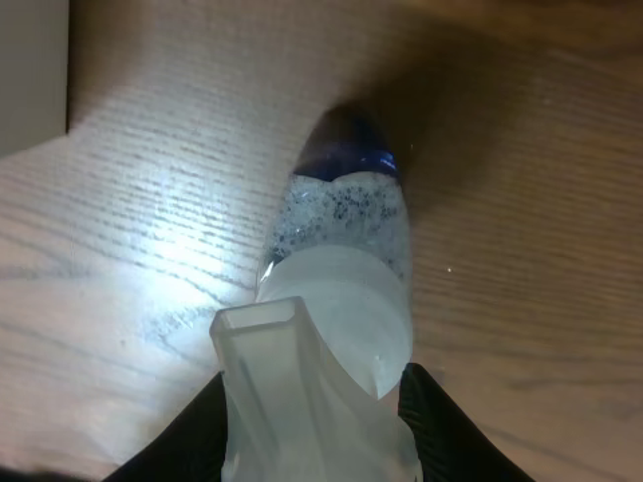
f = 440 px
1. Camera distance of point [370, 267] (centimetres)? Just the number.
11.1
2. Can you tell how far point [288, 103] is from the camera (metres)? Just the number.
0.205
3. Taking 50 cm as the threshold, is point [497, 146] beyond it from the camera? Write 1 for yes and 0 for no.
0
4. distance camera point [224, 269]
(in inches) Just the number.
9.7
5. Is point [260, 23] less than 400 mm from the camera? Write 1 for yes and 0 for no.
1
